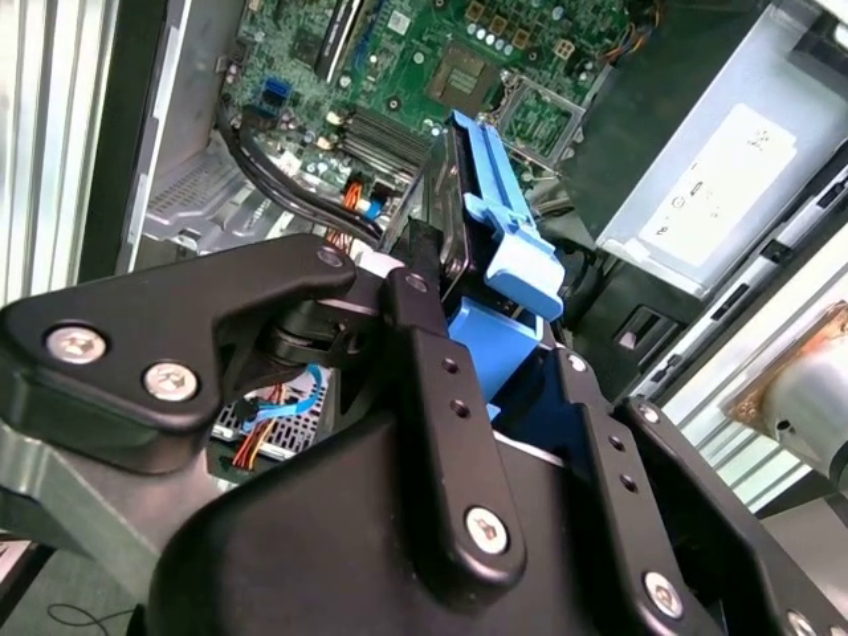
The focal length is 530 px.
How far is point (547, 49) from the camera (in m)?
0.367
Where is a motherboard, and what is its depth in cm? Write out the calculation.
Pixel: (346, 86)
Opposite edges: (231, 96), (591, 96)
Span in pixels = 591 - 231 = 360 px
Physical span: about 26.8 cm
Depth = focal length * physical span / span in pixels = 530 * 26.8 / 360 = 39.5 cm
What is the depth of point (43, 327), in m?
0.064
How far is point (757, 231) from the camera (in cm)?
28.4
